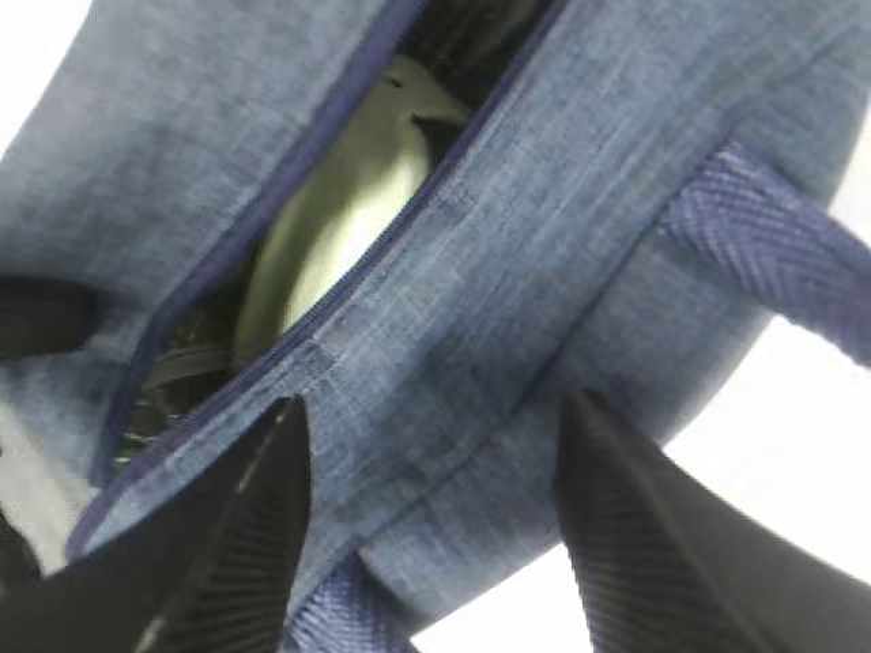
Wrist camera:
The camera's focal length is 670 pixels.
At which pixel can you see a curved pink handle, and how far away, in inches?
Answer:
Can't see any curved pink handle.
